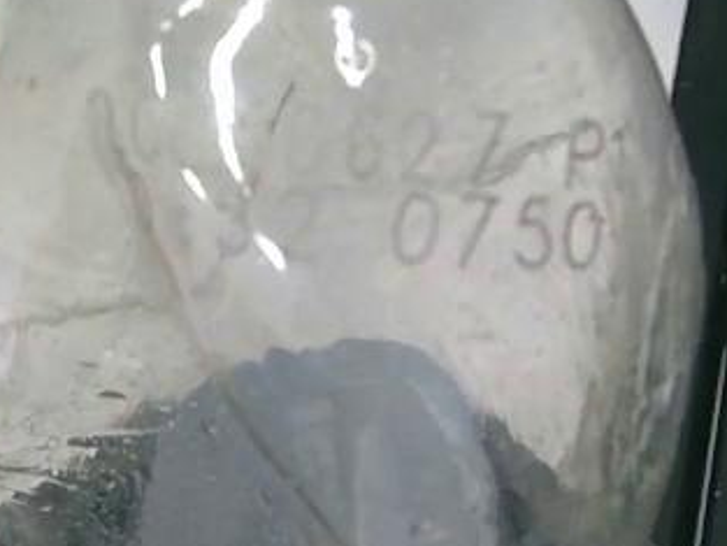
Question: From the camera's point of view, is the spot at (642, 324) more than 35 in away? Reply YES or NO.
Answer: NO.

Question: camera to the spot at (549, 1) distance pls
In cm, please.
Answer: Approximately 43.1 cm.

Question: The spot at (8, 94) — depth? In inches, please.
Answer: About 16.9 in.

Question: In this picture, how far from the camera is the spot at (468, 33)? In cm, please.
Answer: Roughly 41.9 cm from the viewpoint.

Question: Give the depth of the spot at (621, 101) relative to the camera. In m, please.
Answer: I'd say 0.412 m.

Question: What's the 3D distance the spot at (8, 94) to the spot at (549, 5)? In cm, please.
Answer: I get 23.2 cm.

